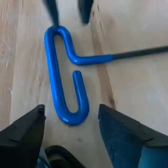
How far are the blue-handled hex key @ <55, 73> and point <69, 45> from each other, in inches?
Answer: Around 1.4 in
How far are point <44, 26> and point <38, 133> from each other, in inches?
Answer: Around 5.0 in
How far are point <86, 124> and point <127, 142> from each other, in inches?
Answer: Around 2.0 in
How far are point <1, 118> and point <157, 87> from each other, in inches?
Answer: Around 5.3 in
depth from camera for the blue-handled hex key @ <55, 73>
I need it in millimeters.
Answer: Around 131 mm
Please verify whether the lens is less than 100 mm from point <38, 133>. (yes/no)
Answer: Yes
